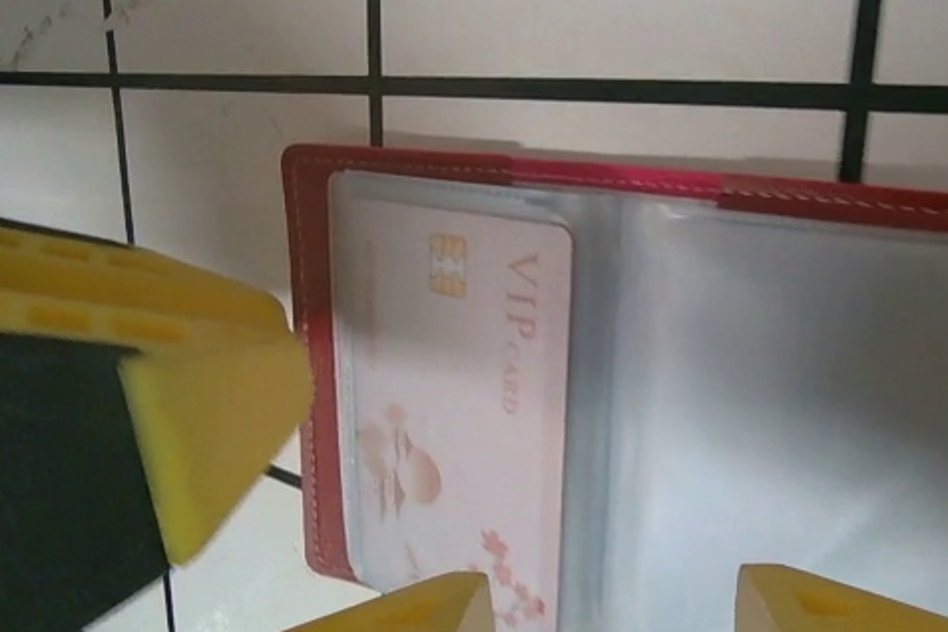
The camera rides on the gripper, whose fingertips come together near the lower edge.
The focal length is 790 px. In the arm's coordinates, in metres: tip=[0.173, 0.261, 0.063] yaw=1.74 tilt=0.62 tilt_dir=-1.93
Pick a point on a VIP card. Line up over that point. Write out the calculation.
VIP card: at (467, 413)
Where the gripper would land: (748, 491)
Gap right in the image ≈ -0.058 m
Gap up in the image ≈ 0.006 m
Image right, in the arm's axes = (cos(yaw), sin(yaw)) = (cos(1.74), sin(1.74)) = (-0.168, 0.986)
Image up, in the arm's axes = (-sin(yaw), cos(yaw)) = (-0.986, -0.168)
Move = gap right * image right + gap up * image up = -0.058 * (-0.168, 0.986) + 0.006 * (-0.986, -0.168) = (0.004, -0.058) m
New position = tip + move = (0.173, 0.261) + (0.004, -0.058) = (0.177, 0.203) m
Distance to move = sqrt(0.004^2 + (-0.058)^2) = 0.058 m
Lined up before moving (within 0.02 m)? 0.058 >= 0.02, so no
